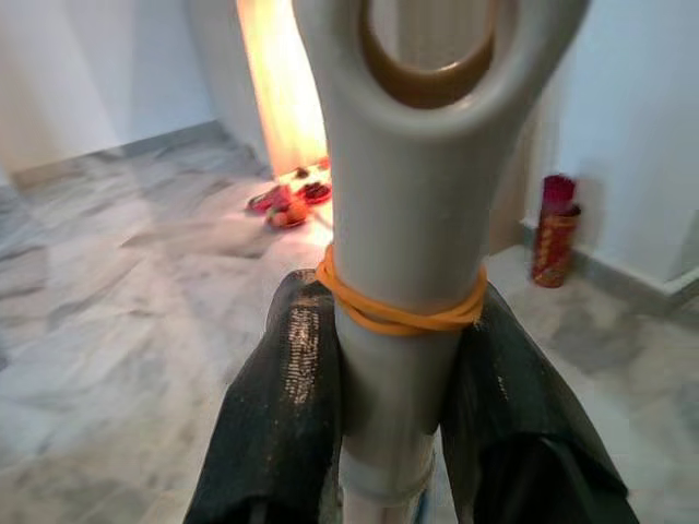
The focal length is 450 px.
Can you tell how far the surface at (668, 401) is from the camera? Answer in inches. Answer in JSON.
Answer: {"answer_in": 35.9}
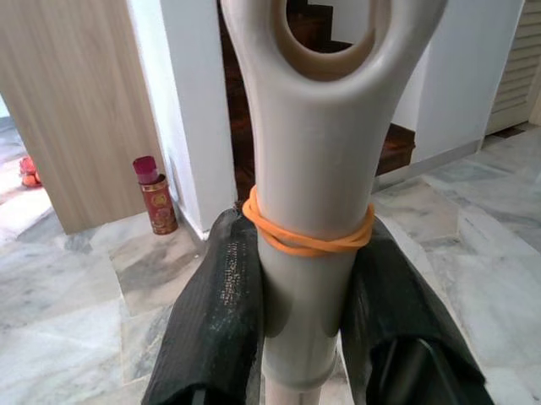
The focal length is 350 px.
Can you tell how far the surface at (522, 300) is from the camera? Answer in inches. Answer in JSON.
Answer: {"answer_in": 39.4}
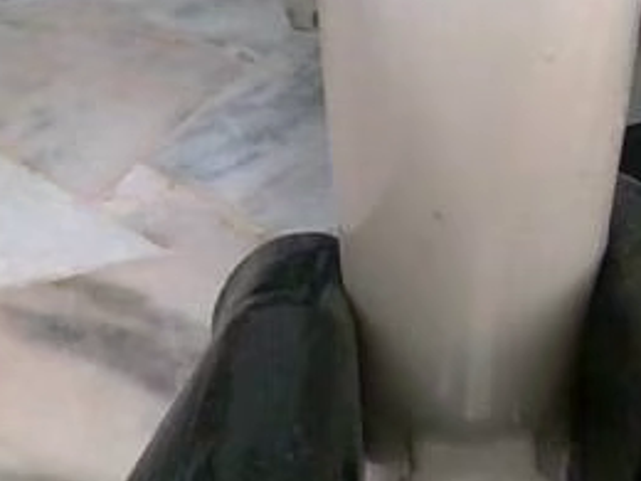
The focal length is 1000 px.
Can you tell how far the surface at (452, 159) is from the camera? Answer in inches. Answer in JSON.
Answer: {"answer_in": 2.7}
